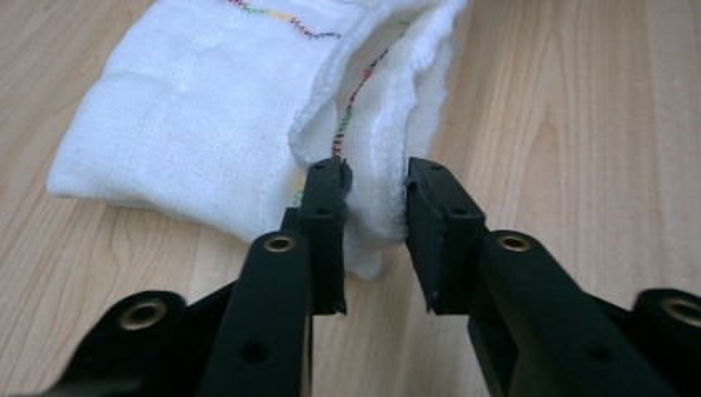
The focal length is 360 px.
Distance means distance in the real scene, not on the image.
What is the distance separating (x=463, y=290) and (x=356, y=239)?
33 mm

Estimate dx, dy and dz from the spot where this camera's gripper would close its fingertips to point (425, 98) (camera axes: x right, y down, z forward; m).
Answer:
(0.019, -0.027, 0.007)

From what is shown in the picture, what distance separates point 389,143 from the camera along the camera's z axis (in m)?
0.097

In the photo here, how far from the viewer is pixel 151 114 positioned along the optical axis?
0.426 ft

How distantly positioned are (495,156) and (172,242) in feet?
0.437

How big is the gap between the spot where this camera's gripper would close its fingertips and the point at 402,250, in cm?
3.5

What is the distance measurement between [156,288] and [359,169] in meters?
0.095

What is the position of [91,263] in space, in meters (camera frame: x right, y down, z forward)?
(-0.105, 0.026, 0.144)

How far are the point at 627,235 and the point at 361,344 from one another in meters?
0.099

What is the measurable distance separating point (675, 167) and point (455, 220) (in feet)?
0.373

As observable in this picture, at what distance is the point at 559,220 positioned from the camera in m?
0.128

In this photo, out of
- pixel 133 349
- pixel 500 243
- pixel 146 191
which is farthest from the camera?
pixel 146 191

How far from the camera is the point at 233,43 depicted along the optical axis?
14.8cm

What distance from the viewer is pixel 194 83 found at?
136 mm

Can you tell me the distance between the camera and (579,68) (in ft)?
0.509

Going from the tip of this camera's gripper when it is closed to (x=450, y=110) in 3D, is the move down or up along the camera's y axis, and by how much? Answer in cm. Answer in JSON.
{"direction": "up", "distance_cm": 3.4}

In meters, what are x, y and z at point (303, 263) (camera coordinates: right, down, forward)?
(-0.009, 0.012, 0.067)

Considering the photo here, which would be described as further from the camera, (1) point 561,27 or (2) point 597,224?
(1) point 561,27

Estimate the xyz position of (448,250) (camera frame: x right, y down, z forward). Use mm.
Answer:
(21, 11, 77)

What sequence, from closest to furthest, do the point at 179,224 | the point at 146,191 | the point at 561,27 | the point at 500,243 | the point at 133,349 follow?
the point at 133,349, the point at 500,243, the point at 146,191, the point at 179,224, the point at 561,27

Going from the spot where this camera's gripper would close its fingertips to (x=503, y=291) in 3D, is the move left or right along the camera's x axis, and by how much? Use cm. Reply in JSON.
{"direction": "right", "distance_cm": 2.2}

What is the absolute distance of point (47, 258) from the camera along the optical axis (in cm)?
14.7

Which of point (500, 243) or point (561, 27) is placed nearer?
point (500, 243)

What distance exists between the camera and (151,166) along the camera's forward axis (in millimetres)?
125

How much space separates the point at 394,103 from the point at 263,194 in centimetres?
4.9

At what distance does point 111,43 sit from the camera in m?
0.202
